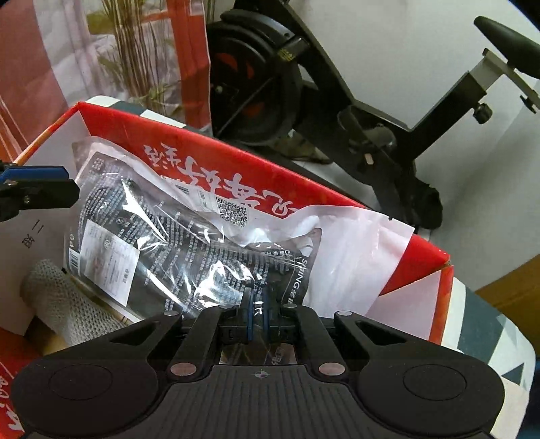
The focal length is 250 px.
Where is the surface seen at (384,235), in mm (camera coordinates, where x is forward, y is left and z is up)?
(116, -64, 0)

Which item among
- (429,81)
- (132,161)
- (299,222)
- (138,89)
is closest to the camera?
(299,222)

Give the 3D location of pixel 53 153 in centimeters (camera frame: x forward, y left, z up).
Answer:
(15.7, 17.9, 7.2)

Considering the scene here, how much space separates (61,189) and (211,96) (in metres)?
0.79

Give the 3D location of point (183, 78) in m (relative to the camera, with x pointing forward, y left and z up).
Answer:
(0.542, 0.191, 0.407)

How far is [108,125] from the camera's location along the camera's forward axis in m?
0.16

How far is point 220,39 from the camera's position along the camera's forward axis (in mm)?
576

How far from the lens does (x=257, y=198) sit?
14.8 cm

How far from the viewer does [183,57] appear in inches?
19.38

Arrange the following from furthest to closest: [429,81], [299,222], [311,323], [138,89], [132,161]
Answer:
[429,81] → [138,89] → [132,161] → [299,222] → [311,323]

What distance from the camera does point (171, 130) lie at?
0.14 m

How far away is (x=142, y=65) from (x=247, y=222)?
0.53m

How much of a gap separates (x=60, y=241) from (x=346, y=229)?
0.25 metres

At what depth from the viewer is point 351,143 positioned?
447mm

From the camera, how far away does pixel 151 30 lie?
1.219ft

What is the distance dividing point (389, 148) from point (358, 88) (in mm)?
498

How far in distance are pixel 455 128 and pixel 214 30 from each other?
0.85 metres

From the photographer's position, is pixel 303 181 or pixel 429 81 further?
pixel 429 81

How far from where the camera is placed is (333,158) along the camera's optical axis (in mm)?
752

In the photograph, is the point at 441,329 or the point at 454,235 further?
the point at 454,235

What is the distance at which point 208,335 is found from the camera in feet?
0.24

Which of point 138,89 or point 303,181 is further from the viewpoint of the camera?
point 138,89

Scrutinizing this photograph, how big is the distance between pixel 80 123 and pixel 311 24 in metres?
0.86
